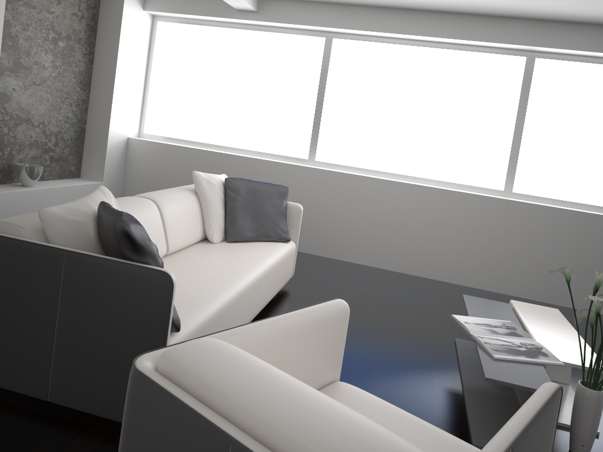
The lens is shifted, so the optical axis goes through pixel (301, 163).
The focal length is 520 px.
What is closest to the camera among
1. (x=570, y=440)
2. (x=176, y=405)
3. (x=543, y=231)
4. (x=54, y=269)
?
(x=176, y=405)

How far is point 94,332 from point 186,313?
40cm

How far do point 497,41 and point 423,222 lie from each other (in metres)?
1.80

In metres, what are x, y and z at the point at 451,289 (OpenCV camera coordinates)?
(1.35, 1.13, 4.68)

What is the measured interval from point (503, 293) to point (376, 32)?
2.73 meters

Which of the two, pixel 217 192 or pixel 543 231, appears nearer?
pixel 217 192

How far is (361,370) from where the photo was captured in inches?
110

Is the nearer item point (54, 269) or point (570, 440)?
point (54, 269)

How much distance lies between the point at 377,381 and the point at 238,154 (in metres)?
3.28

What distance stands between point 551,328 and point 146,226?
93.6 inches

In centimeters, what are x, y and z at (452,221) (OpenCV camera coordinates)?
(142, 54, 487)

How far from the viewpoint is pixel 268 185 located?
400cm

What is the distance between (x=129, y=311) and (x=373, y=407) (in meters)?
0.94

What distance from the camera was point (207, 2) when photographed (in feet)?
17.9

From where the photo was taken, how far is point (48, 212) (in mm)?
2132

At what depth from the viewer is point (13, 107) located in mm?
4511

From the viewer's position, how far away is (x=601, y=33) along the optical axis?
4506 mm

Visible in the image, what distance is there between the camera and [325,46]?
17.5 feet

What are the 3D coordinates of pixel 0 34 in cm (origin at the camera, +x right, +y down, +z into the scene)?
(-228, -98, 394)

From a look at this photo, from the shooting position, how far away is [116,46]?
535 centimetres

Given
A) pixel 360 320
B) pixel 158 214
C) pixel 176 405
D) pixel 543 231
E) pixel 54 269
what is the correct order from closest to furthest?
pixel 176 405
pixel 54 269
pixel 158 214
pixel 360 320
pixel 543 231

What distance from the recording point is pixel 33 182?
457cm

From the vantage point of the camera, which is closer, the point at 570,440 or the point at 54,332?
the point at 54,332
